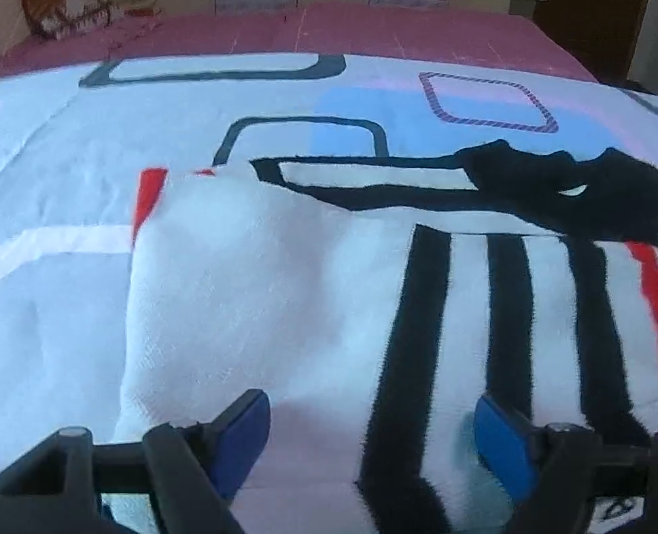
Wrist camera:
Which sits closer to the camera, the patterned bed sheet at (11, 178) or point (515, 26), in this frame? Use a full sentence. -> Measured from the camera, the closer of the patterned bed sheet at (11, 178) and point (515, 26) is the patterned bed sheet at (11, 178).
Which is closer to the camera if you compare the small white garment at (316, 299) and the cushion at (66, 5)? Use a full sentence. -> The small white garment at (316, 299) and the cushion at (66, 5) differ in depth, and the closer of them is the small white garment.
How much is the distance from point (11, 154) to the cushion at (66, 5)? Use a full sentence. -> The distance of point (11, 154) from the cushion at (66, 5) is about 143.7 cm.
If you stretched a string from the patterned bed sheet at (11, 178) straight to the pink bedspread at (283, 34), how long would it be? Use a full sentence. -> The direct distance between the patterned bed sheet at (11, 178) and the pink bedspread at (283, 34) works out to 122.6 cm.
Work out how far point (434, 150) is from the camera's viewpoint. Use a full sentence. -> Seen from the camera, point (434, 150) lies at a depth of 29.7 cm.
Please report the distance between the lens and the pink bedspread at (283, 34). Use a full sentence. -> The distance between the lens and the pink bedspread at (283, 34) is 132.6 cm.
